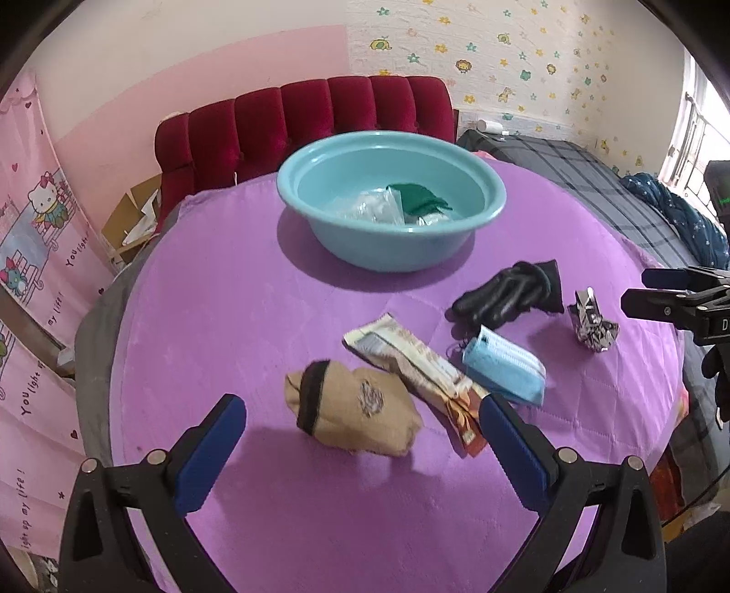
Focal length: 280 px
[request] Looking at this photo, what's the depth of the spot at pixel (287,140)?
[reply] 0.882m.
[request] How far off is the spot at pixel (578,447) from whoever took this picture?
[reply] 0.189m.
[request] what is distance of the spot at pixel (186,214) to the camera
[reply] 0.403m.
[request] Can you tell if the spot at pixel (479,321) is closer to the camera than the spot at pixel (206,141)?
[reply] Yes.
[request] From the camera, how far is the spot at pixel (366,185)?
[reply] 0.401m.
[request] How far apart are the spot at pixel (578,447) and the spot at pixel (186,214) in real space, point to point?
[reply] 0.640m.
